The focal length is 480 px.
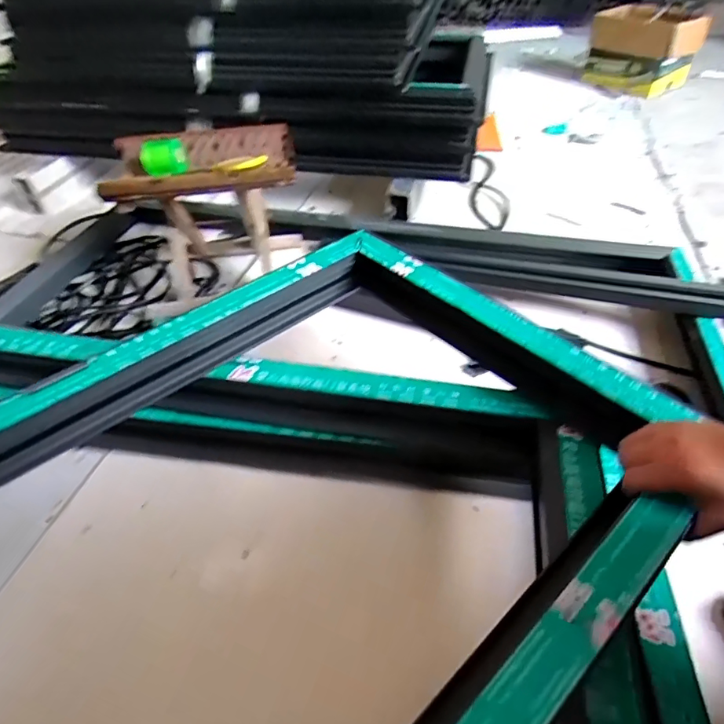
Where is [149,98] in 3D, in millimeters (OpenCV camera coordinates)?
(-518, -642, 1178)

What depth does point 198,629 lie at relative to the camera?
1.917 feet

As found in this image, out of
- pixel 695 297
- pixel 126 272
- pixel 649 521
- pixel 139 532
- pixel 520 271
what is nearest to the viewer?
pixel 649 521

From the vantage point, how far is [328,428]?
66.8 cm

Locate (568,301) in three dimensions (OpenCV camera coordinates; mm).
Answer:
(396, -116, 926)

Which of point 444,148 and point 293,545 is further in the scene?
point 444,148

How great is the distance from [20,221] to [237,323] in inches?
40.19

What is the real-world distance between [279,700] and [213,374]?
40.2 cm

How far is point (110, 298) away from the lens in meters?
1.001

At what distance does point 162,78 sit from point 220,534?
1.057 m

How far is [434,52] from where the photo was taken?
1368 millimetres

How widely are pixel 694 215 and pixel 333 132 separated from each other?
963 mm

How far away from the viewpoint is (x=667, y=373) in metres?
0.822

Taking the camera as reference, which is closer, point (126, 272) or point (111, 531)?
point (111, 531)

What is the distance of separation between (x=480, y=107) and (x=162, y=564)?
3.338 feet

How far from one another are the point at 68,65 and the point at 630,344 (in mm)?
1415

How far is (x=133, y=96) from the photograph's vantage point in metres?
1.190

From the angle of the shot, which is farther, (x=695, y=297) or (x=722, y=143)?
(x=722, y=143)

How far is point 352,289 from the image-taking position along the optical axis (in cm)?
77.1

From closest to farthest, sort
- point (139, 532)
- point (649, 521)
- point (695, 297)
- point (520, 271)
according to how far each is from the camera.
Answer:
point (649, 521) → point (139, 532) → point (695, 297) → point (520, 271)

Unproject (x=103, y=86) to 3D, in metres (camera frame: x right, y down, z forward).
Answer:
(-0.635, -0.676, 1.187)

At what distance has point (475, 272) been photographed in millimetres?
959

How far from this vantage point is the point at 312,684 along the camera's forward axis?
0.572m
